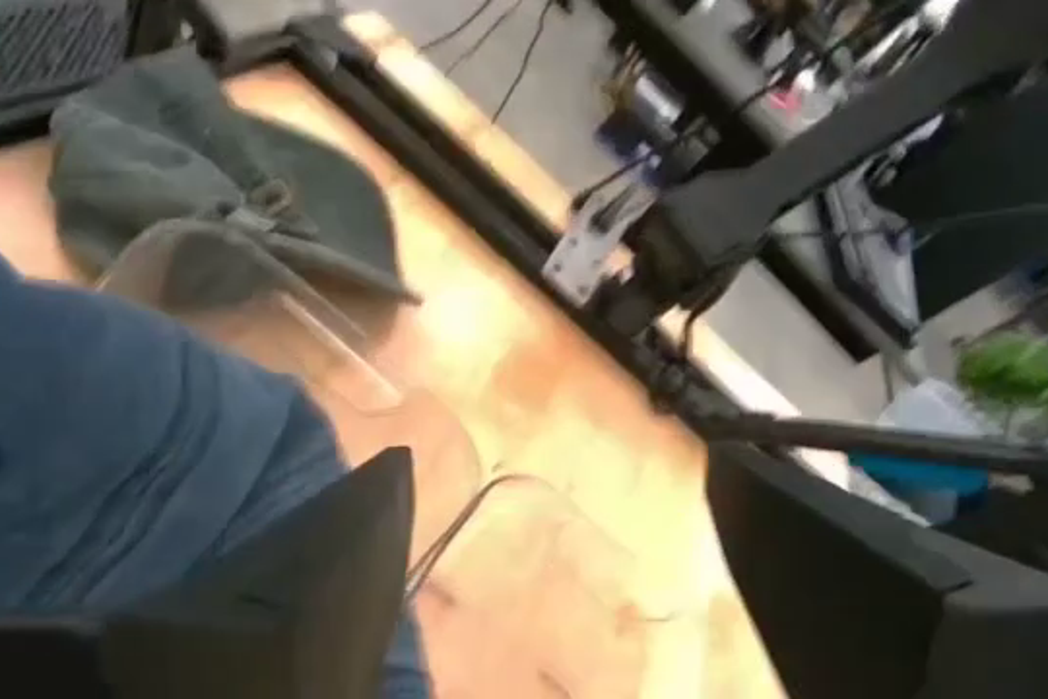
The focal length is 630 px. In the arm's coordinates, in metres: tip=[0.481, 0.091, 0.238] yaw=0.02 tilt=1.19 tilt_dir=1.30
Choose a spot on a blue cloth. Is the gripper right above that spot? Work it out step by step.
Blue cloth: at (92, 447)
Where the gripper would land: below the image
Error right in the image ~ -0.070 m
Error up in the image ~ 0.030 m
Image right, in the arm's axes = (cos(yaw), sin(yaw)) = (cos(0.02), sin(0.02)) = (1.000, 0.020)
Image up, in the arm's axes = (-sin(yaw), cos(yaw)) = (-0.020, 1.000)
Move = error right * image right + error up * image up = -0.070 * (1.000, 0.020) + 0.030 * (-0.020, 1.000) = (-0.071, 0.029) m
Target = tip + move = (0.481, 0.091) + (-0.071, 0.029) = (0.410, 0.120) m
Length of the move = sqrt((-0.071)**2 + 0.029**2) = 0.077 m
Lined up (within 0.02 m)? 0.077 >= 0.02, so no
